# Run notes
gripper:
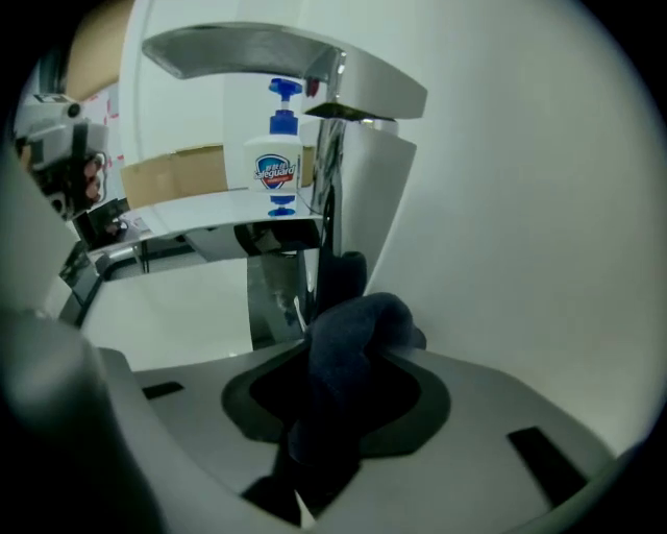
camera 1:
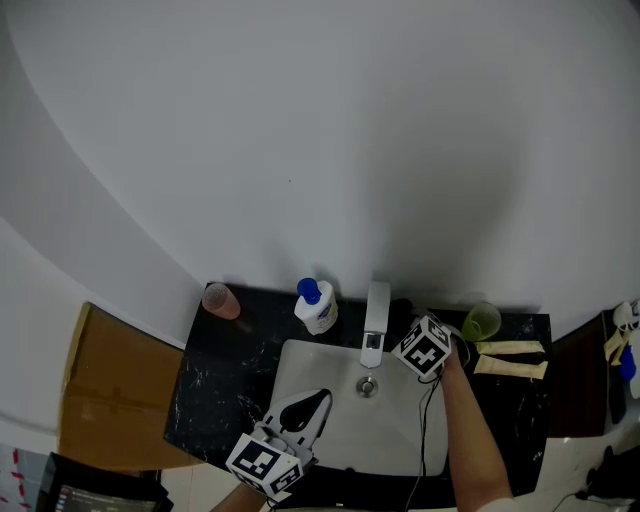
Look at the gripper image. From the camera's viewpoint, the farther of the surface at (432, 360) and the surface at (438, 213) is the surface at (438, 213).
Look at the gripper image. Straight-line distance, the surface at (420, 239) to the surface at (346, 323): 3.4 inches.
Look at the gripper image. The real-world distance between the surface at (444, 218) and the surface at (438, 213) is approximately 0.2 inches.
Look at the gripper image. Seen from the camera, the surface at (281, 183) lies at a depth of 5.8 inches.
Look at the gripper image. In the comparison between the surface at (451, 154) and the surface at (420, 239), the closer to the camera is the surface at (451, 154).
